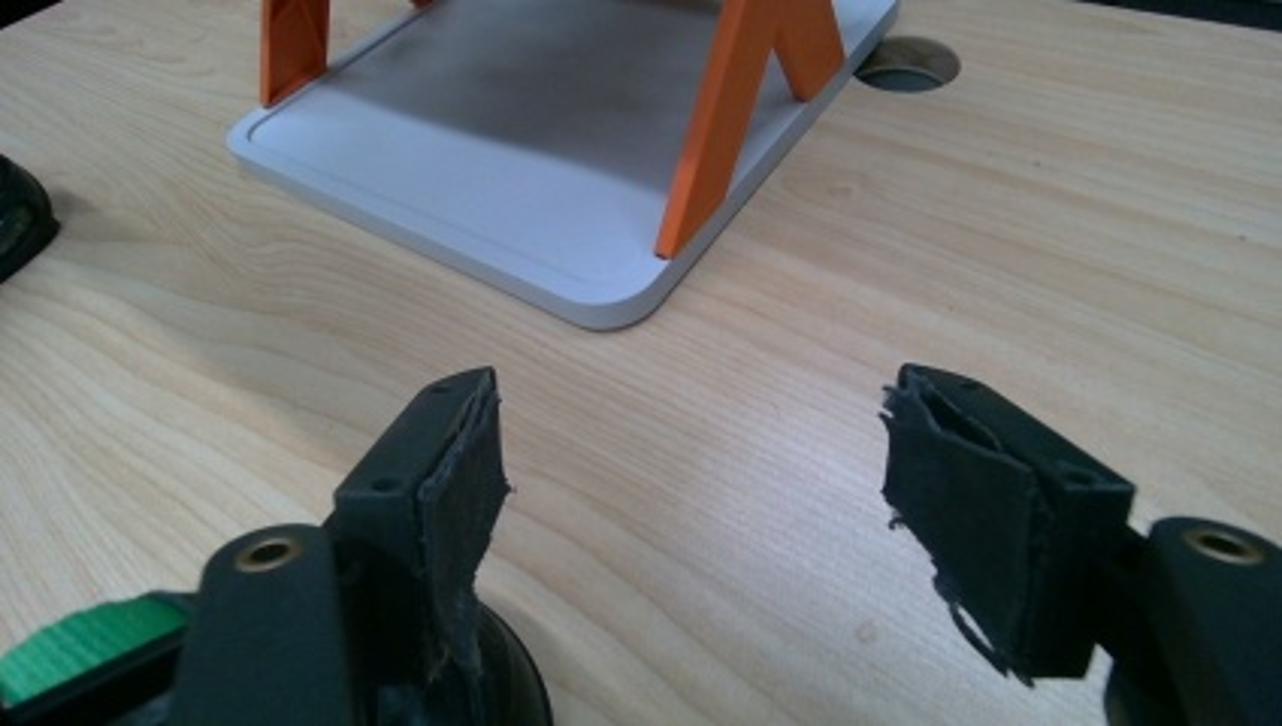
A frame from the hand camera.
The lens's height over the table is 17.2 cm.
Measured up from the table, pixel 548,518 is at 0.0 cm.
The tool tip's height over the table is 7.7 cm.
